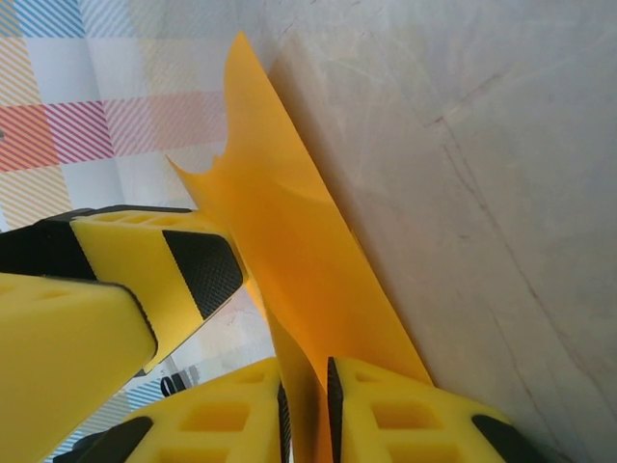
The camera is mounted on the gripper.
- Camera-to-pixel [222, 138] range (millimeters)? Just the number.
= 148
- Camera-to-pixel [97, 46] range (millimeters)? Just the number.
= 419
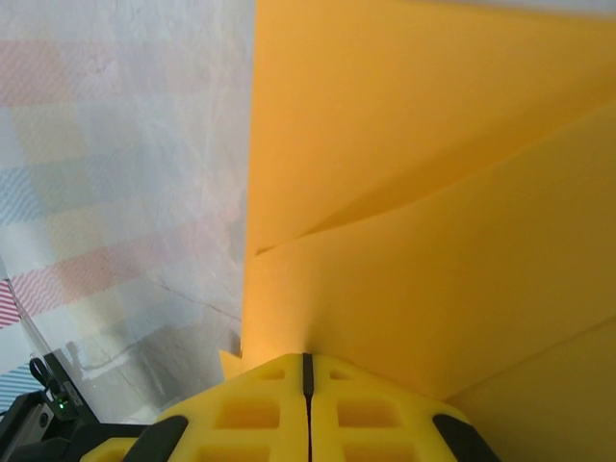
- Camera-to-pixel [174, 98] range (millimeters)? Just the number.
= 101
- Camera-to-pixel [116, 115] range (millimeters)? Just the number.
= 129
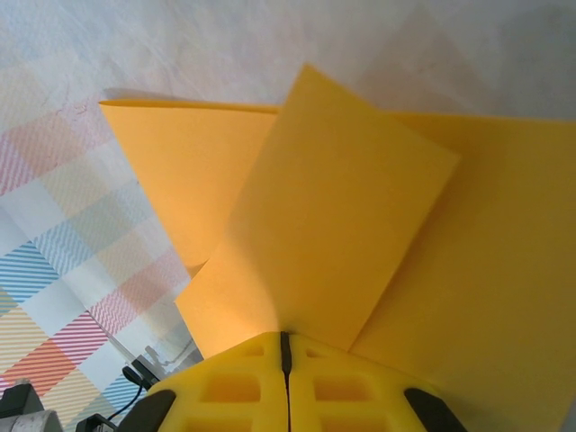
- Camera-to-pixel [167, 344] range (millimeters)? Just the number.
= 243
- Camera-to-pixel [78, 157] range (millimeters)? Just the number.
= 125
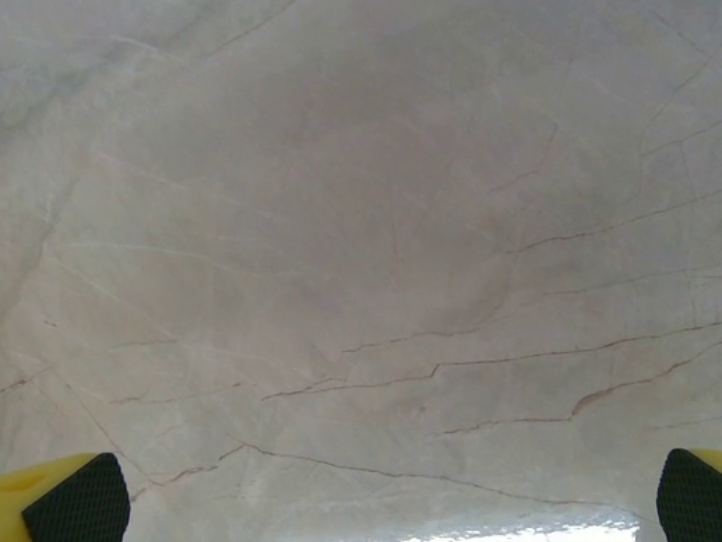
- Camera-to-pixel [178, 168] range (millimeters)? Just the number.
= 159
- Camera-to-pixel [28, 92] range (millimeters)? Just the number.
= 175
